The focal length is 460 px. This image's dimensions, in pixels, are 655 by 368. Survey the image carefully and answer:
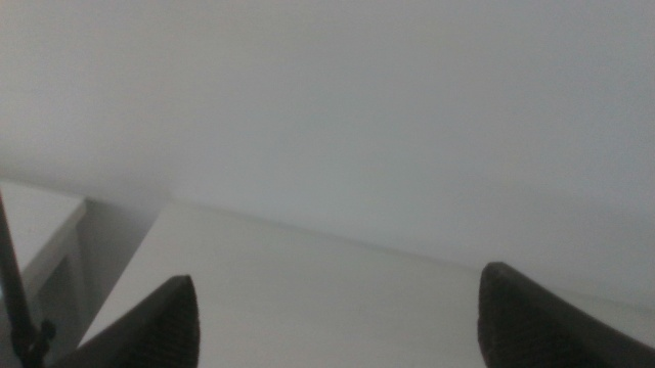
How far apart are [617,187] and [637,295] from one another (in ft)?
0.664

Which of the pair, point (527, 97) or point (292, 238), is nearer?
point (527, 97)

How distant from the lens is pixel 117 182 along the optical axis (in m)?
0.663

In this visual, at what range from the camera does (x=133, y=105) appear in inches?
23.78

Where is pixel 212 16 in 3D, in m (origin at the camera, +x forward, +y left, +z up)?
(0.544, 0.141, 0.199)

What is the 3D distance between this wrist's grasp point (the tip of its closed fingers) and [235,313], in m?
0.446

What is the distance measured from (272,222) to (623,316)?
52.3 cm

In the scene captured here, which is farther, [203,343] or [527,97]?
[527,97]

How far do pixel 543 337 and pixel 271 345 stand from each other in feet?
1.514

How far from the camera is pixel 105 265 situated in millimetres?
744

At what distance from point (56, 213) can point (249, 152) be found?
252mm

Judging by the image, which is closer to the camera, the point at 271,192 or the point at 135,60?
the point at 135,60

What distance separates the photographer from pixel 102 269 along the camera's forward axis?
748 mm

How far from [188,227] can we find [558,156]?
494 mm

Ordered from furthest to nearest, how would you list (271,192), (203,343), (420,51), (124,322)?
(271,192) → (420,51) → (203,343) → (124,322)

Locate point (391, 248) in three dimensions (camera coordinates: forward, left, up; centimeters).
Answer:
(69.1, -8.8, -9.3)

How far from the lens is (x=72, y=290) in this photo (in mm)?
653

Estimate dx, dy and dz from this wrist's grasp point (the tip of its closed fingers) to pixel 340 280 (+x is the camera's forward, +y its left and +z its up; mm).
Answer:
(493, -7, -96)

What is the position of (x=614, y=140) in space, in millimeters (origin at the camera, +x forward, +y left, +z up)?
(576, -349, 57)

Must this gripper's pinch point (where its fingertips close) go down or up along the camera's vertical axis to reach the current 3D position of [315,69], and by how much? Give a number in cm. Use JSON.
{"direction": "up", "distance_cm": 17.2}

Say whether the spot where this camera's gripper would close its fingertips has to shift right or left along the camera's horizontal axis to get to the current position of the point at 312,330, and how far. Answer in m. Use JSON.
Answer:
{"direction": "left", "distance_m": 0.027}

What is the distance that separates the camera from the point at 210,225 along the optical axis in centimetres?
64.4

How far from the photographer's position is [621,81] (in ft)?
1.780

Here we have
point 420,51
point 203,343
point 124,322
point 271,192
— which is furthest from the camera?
point 271,192

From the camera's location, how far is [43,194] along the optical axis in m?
0.613

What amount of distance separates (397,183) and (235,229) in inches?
9.21

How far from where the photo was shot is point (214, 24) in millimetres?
548
